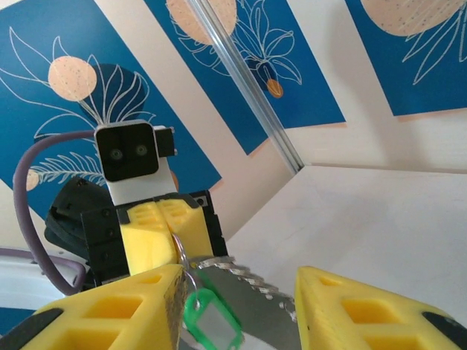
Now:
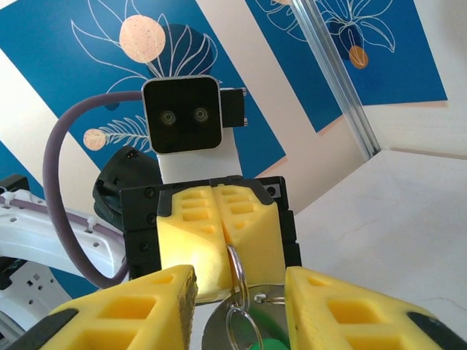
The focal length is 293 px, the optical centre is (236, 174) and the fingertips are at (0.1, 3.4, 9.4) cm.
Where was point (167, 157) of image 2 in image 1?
[117, 184]
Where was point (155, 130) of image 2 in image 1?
[107, 164]
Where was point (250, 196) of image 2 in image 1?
[183, 204]
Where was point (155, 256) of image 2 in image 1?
[115, 262]
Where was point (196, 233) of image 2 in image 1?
[150, 230]
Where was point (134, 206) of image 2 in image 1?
[94, 224]
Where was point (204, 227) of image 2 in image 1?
[155, 226]
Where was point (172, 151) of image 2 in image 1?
[120, 179]
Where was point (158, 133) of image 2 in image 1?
[109, 166]
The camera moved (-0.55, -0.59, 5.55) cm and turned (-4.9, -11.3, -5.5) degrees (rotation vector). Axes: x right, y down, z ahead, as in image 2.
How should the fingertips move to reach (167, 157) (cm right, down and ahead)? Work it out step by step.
Same point in image 1: (117, 184)
Lens distortion: too large to triangulate
Estimated depth ≈ 17.1 cm
Right of the camera = (x - centre x) × depth / focal length = (167 - 236) × 17.1 / 293 = -4.0 cm
Down from the camera = (y - centre y) × depth / focal length = (157 - 174) × 17.1 / 293 = -1.0 cm
Offset = (right, down, depth) - fingertips = (-4.0, -1.0, 17.1) - (0.1, 3.4, 9.4) = (-4.1, -4.4, 7.7) cm
Would closing now pinch that exact spot? no
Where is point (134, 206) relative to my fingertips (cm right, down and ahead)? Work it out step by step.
Same point in image 1: (94, 224)
Lens distortion: too large to triangulate
Estimated depth ≈ 16.3 cm
Right of the camera = (x - centre x) × depth / focal length = (134 - 236) × 16.3 / 293 = -5.7 cm
Down from the camera = (y - centre y) × depth / focal length = (206 - 174) × 16.3 / 293 = 1.8 cm
Offset = (right, down, depth) - fingertips = (-5.7, 1.8, 16.3) - (0.1, 3.4, 9.4) = (-5.8, -1.6, 6.9) cm
Would closing now pinch that exact spot? no
